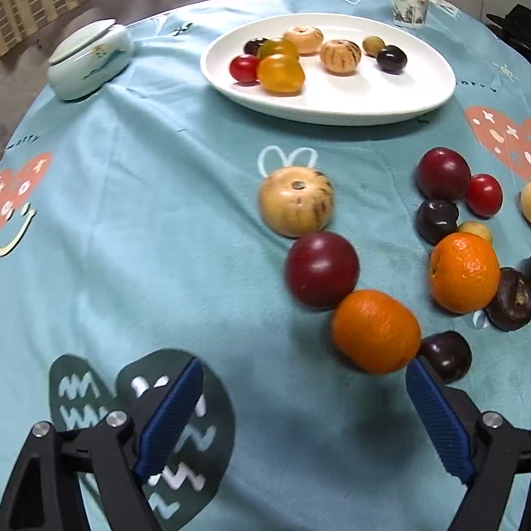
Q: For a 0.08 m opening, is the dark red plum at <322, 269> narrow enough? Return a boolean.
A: True
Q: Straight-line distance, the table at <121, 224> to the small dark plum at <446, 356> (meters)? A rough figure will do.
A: 0.23
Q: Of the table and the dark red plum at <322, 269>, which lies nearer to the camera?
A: dark red plum
